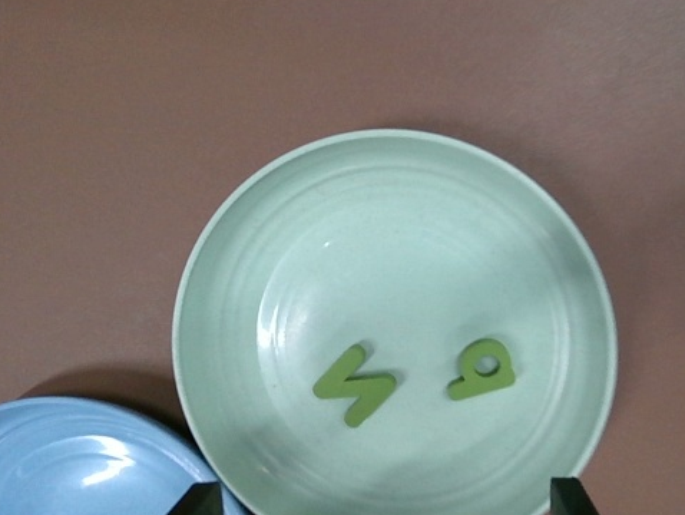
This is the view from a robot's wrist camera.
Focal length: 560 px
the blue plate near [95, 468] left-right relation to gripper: left
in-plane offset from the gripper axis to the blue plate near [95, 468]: left 6.4 in, down 2.0 in
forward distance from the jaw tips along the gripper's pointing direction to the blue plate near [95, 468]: 4.8 in
